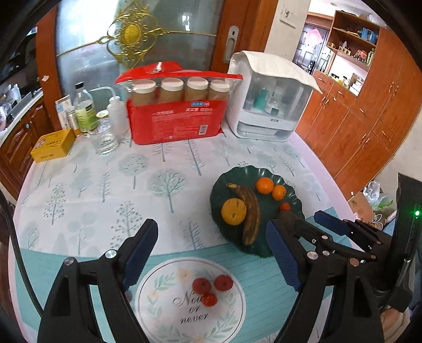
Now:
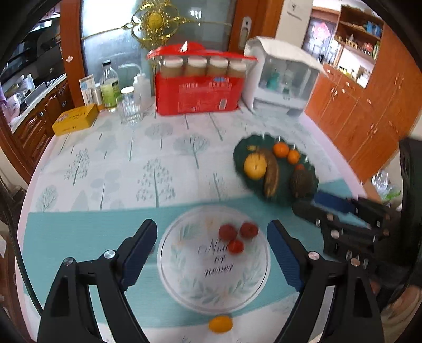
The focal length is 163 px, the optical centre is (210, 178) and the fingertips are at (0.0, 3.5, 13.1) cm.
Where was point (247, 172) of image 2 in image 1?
[224, 218]
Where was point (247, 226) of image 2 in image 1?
[221, 280]
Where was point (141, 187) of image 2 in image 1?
[115, 233]
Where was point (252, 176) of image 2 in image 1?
[229, 222]
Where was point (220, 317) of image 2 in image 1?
out of view
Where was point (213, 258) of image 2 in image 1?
[188, 308]
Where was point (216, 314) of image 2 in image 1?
out of view
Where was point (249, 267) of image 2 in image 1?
[223, 316]
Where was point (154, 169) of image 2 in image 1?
[127, 214]
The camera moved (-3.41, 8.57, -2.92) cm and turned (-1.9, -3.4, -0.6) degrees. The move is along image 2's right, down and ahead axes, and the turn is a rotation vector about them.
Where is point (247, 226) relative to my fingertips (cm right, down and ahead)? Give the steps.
Same point in image 1: (221, 280)
Lens distortion: too large to triangulate
Depth by eye ≈ 27.6 cm
Right of the camera ≈ 6.7 cm
Down from the camera ≈ 8.5 cm
From the fingertips = (right, down, depth) - fingertips = (6.7, 8.5, 27.6) - (0.0, 3.5, 13.1) = (6.7, 5.0, 14.5) cm
Would closing now pinch that exact spot? no
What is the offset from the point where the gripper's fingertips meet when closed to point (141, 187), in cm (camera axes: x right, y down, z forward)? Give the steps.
Same point in image 1: (115, 233)
Lens distortion: too large to triangulate
Depth by eye ≈ 32.7 cm
Right of the camera ≈ -14.8 cm
Down from the camera ≈ 1.8 cm
From the fingertips = (right, down, depth) - fingertips = (-14.8, 1.8, 32.7) - (0.0, 3.5, 13.1) = (-14.8, -1.7, 19.6) cm
Would closing now pinch that exact spot? no
